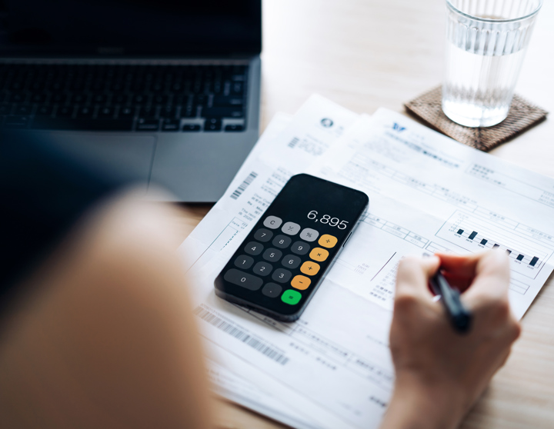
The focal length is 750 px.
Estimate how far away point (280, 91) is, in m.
0.842
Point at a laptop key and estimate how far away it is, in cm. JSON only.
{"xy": [81, 124], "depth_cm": 78.4}
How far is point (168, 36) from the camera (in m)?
0.835
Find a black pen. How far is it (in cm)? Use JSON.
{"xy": [452, 303], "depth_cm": 53.5}
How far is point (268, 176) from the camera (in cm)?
73.8
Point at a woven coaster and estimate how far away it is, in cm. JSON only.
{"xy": [476, 135], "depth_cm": 76.7}
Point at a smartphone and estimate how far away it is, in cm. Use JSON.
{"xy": [292, 247], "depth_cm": 65.5}
